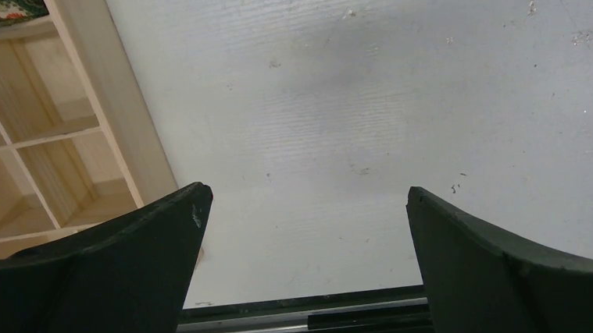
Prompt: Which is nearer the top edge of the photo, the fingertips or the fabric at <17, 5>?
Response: The fabric at <17, 5>.

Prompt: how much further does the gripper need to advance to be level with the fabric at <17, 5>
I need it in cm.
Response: Approximately 11.2 cm.

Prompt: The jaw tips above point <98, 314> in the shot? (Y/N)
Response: Y.

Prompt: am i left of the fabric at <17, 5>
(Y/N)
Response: N.

